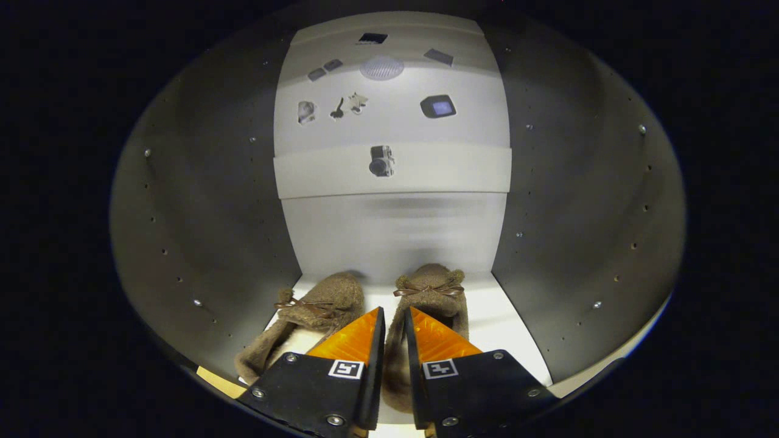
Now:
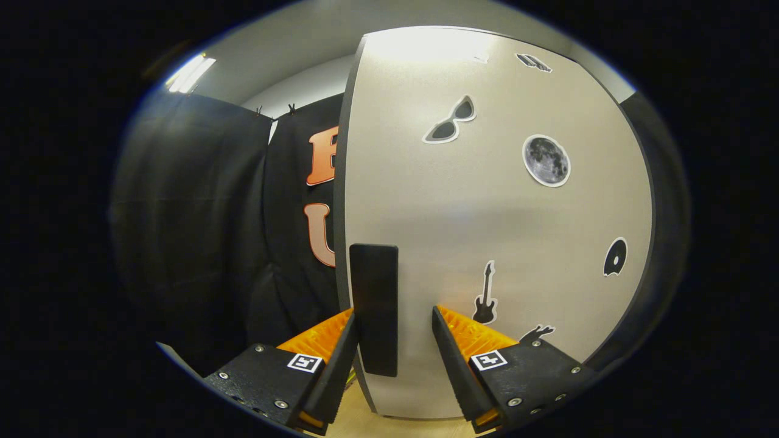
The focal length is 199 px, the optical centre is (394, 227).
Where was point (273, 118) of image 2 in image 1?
out of view
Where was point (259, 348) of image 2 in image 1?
on the gripper
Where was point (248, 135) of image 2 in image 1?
out of view
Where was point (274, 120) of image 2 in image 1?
out of view
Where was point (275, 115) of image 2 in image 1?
out of view
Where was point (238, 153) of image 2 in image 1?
out of view
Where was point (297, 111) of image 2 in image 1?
out of view
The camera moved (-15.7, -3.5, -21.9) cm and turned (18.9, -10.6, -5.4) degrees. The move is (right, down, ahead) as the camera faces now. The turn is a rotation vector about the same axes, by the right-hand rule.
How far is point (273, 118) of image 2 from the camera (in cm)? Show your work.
Same point in image 1: out of view, so can't triangulate
Depth by eye ~ 76.0 cm
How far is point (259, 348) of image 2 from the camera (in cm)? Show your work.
Same point in image 1: it moves with the camera, so can't triangulate
Depth by eye ~ 6.2 cm
